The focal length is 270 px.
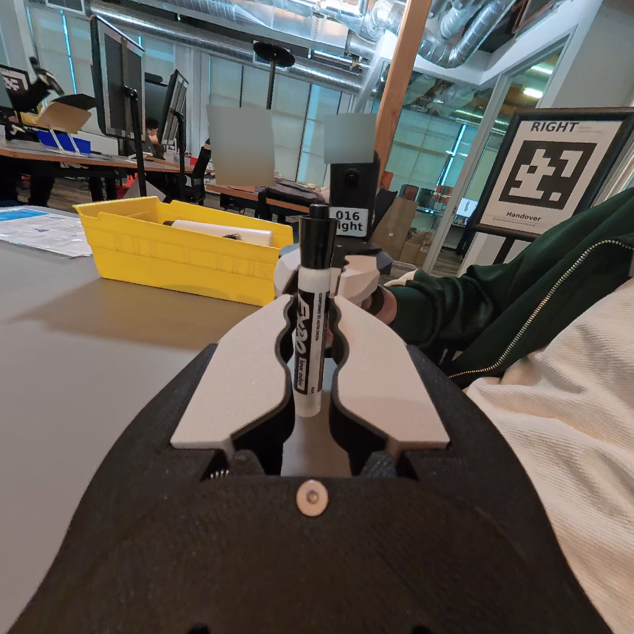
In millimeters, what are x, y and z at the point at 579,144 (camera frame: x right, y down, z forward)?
(640, -421, 650)

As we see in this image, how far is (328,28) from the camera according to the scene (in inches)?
150.39

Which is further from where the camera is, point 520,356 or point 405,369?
point 520,356

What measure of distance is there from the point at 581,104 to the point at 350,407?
3448 millimetres

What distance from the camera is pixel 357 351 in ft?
0.297

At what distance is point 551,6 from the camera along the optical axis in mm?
2285

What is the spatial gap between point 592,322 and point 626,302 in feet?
0.088

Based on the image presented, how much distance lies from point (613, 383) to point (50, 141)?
3.328 m

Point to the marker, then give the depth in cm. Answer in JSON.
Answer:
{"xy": [310, 315], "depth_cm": 13.5}

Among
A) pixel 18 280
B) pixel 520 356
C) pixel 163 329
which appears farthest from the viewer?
pixel 18 280

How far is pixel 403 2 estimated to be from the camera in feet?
9.467

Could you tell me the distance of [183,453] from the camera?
0.062 meters

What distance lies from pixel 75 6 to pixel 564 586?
802.0 centimetres

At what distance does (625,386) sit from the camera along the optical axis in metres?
0.195

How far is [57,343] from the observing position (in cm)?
26.9

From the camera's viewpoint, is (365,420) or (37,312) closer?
(365,420)

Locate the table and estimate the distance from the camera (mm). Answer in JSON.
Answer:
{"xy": [86, 343], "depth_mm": 277}

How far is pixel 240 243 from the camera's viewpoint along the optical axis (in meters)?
0.373

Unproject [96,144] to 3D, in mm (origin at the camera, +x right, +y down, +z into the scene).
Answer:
(-3129, -2441, 3771)
